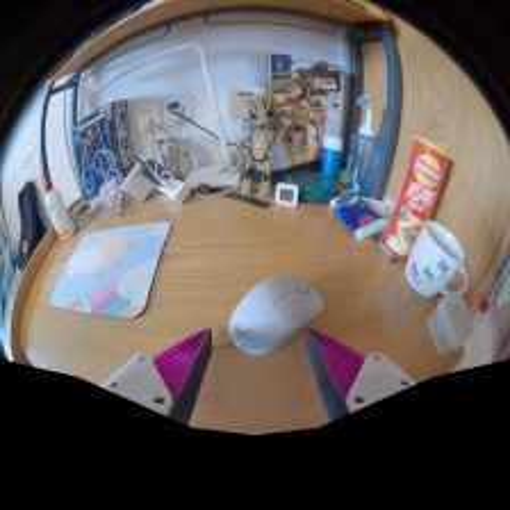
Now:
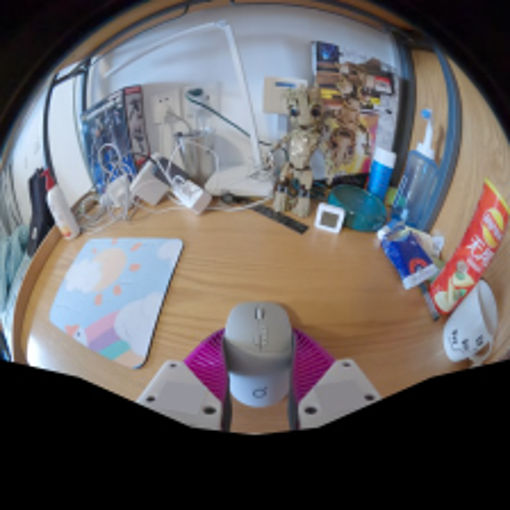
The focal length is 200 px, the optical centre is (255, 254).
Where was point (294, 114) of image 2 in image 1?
[254, 118]
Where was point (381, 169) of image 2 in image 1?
[331, 153]
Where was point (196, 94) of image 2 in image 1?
[174, 106]
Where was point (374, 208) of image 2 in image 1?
[326, 184]
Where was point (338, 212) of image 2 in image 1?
[293, 188]
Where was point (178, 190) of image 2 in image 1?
[163, 185]
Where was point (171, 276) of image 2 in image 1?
[164, 246]
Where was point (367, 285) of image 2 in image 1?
[322, 238]
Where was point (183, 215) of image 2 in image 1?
[167, 206]
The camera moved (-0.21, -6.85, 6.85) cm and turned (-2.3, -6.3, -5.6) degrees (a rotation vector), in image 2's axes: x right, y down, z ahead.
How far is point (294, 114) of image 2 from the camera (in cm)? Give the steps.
Same point in image 1: (254, 118)
Lens distortion: too large to triangulate
Depth by eye: about 27.6 cm
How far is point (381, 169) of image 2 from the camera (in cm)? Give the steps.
Same point in image 1: (331, 153)
Lens distortion: too large to triangulate
Depth by eye: about 31.3 cm
